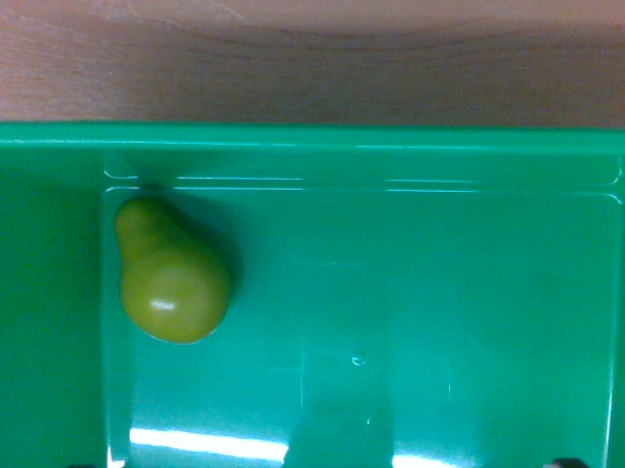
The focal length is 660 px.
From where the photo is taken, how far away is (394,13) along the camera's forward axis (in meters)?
0.44

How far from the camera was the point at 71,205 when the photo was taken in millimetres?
412

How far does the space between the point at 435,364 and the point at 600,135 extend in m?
0.21

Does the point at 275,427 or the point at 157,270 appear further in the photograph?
the point at 275,427

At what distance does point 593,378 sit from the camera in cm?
45.5

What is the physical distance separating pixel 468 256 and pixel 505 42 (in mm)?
143

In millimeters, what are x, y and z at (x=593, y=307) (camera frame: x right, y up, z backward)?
(190, -50, -450)

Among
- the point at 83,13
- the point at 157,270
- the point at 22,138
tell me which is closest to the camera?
the point at 22,138

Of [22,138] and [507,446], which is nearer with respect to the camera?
[22,138]

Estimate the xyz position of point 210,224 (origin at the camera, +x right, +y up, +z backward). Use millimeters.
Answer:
(-68, 7, -449)

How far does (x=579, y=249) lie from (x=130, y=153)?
0.972 ft

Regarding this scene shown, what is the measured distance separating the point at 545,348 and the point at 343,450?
0.509 feet

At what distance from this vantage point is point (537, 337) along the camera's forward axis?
1.486 feet

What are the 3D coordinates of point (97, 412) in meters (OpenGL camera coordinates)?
(-0.144, -0.120, -0.455)

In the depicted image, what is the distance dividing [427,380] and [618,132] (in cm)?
21.9

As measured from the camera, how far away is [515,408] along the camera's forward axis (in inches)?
18.02

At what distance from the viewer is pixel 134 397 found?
18.11 inches

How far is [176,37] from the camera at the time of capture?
0.44m

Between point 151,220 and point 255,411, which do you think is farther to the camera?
point 255,411

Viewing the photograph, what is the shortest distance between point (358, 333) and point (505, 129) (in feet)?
0.63

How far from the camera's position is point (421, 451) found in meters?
0.46

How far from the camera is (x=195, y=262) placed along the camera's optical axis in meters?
0.40

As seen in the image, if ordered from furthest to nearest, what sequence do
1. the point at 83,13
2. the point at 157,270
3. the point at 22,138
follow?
the point at 83,13, the point at 157,270, the point at 22,138
